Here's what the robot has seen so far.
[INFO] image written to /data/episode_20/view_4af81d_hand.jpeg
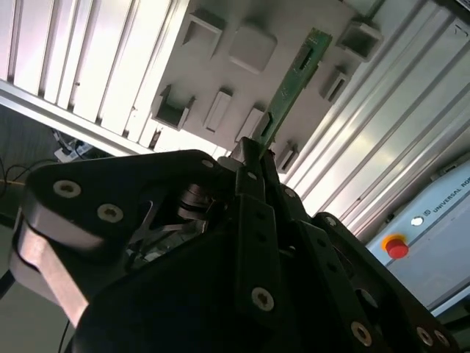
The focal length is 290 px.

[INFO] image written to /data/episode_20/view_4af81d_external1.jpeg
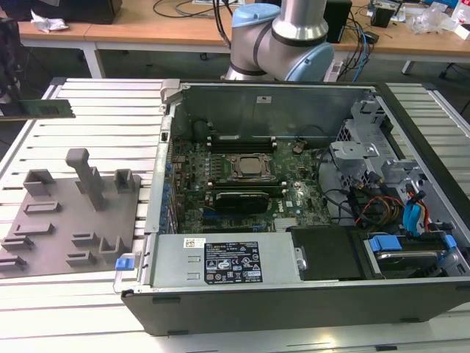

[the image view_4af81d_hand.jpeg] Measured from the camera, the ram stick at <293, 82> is 15 cm away.
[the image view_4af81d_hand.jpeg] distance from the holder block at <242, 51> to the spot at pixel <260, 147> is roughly 10 cm
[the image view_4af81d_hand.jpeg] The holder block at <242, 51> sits 21 cm from the camera.
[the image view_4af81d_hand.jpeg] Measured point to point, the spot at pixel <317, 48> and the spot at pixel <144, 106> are 30 cm apart.
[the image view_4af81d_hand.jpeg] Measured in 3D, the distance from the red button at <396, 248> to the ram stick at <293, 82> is 38 cm.
